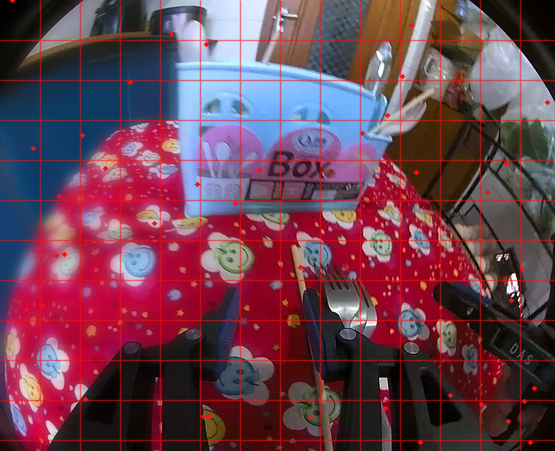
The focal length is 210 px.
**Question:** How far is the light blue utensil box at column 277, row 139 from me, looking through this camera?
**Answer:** 14.4 cm

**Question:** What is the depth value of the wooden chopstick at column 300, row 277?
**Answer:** 15.9 cm

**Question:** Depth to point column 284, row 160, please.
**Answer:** 15.8 cm

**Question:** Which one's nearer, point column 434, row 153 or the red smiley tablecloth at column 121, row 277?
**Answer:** the red smiley tablecloth at column 121, row 277

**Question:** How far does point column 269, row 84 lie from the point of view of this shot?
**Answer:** 11.3 cm

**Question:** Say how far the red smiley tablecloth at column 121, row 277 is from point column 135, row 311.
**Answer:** 2.6 cm

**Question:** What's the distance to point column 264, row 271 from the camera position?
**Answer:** 16.0 cm

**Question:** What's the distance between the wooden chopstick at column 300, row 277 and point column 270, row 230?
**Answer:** 4.8 cm

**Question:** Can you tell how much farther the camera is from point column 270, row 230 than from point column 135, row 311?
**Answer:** 5.6 cm

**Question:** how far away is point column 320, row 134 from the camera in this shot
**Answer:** 14.7 cm

